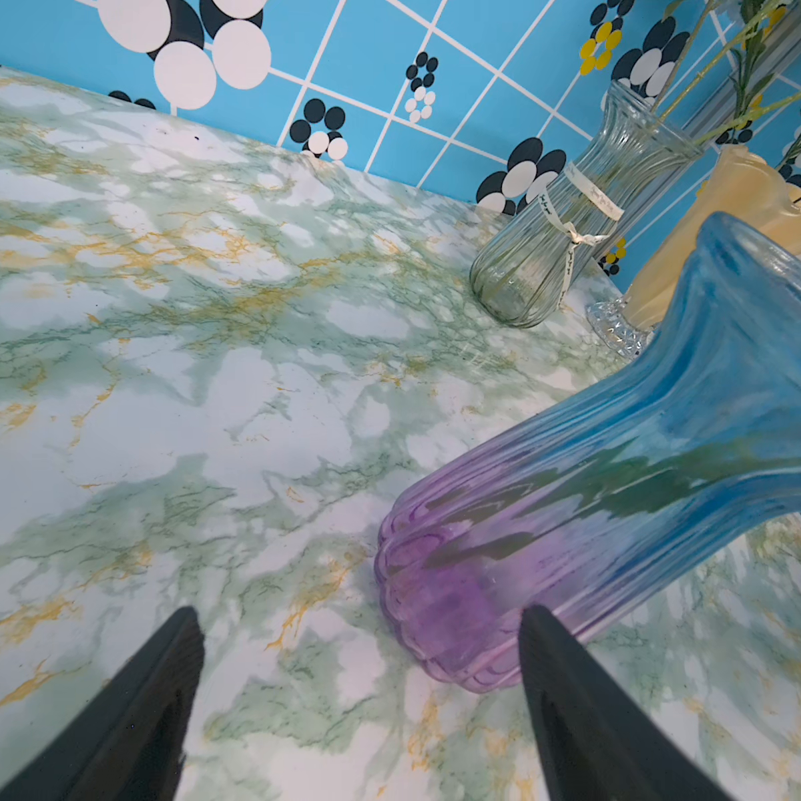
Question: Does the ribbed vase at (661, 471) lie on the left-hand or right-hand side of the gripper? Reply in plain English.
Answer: The ribbed vase at (661, 471) lies to the gripper's right.

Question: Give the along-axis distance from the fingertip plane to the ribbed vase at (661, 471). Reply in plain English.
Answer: The fingertips would draw even with the ribbed vase at (661, 471) after a forward move of 61 millimetres.

